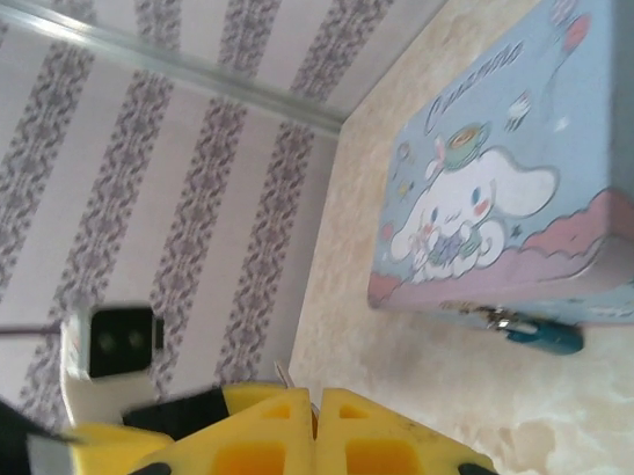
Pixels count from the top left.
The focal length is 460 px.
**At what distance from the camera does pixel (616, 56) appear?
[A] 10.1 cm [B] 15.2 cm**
B

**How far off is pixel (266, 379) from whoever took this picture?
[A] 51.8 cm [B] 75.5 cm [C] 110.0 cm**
B

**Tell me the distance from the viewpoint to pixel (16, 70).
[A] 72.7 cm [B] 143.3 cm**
A

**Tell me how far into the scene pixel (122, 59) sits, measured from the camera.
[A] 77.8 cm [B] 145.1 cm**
A

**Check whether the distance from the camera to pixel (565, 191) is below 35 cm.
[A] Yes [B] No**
A

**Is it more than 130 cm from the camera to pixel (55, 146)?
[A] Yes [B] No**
B

